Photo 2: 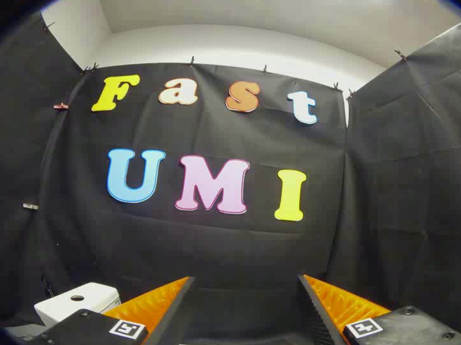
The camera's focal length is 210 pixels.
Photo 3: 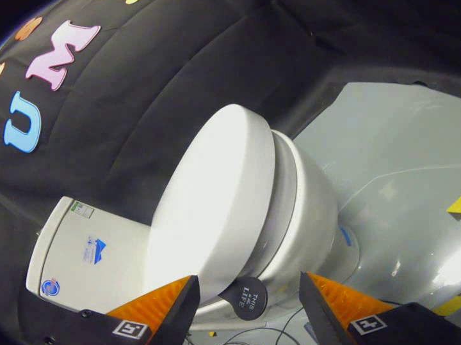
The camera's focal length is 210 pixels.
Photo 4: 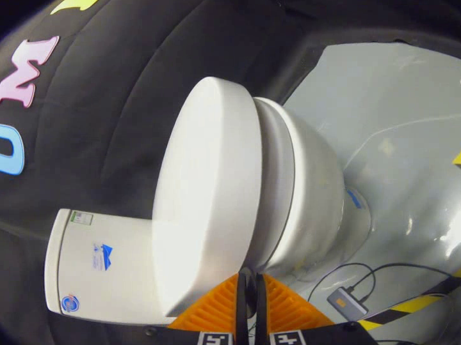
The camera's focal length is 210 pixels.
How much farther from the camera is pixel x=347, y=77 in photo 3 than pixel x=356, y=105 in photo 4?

31.2 cm

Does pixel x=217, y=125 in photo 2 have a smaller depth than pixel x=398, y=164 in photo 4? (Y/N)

N

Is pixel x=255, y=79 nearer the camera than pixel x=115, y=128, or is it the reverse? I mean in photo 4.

pixel x=115, y=128

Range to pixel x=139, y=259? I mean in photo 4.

about 46.6 cm

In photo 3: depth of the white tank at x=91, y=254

about 40.5 cm

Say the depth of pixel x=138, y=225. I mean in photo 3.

about 60.2 cm

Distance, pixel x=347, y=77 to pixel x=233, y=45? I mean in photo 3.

about 67.4 cm

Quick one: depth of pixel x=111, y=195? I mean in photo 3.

about 100.3 cm

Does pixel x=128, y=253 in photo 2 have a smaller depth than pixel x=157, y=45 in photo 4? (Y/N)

N

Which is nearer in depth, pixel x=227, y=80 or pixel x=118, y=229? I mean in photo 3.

pixel x=118, y=229

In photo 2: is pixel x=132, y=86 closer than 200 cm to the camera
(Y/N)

Y

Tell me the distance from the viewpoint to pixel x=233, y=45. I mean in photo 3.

about 76.4 cm

